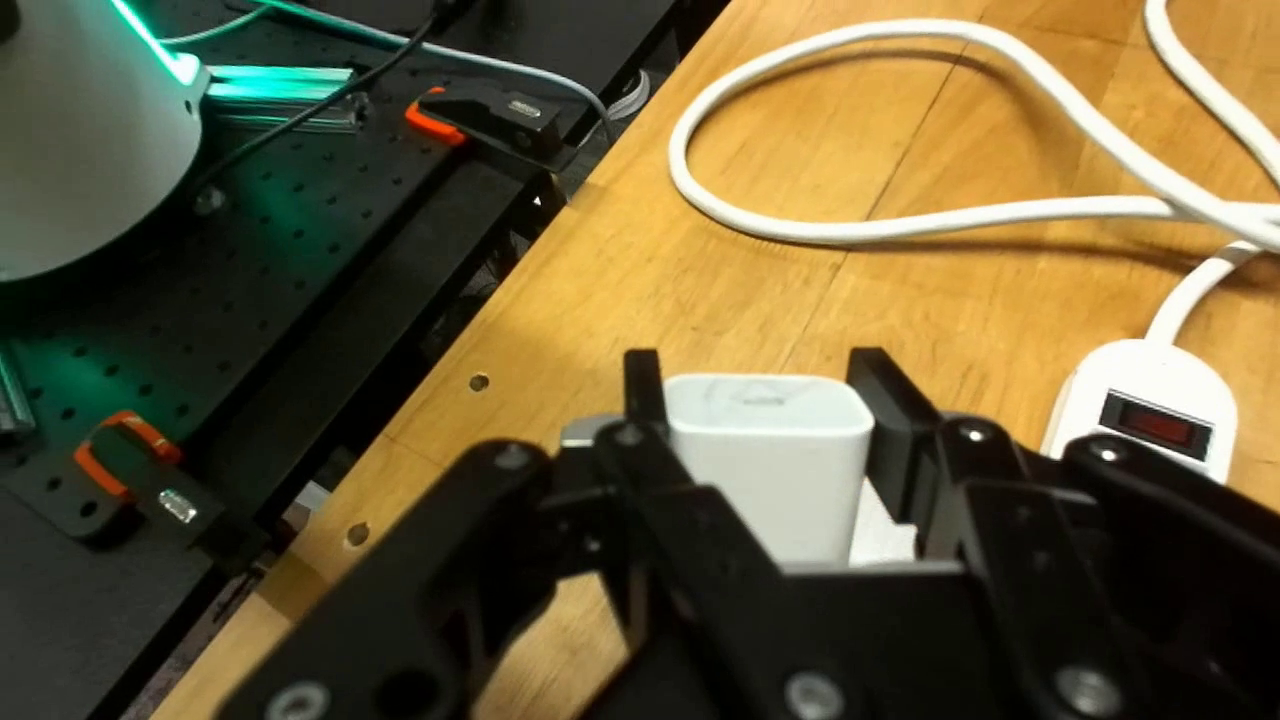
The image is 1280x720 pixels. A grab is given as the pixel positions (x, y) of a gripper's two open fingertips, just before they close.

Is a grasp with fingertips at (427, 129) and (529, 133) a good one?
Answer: No

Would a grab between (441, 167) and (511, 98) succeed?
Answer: Yes

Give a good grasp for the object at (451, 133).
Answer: [[514, 198], [570, 113]]

